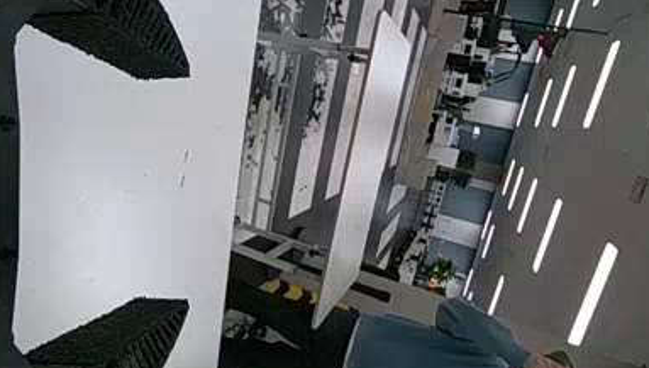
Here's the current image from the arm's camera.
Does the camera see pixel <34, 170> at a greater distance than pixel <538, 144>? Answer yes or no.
No
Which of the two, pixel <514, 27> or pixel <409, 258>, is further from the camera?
Pixel <409, 258>
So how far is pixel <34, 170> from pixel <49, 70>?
Approx. 9cm
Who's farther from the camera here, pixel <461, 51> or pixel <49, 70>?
Pixel <461, 51>
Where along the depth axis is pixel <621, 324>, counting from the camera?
Approx. 301cm
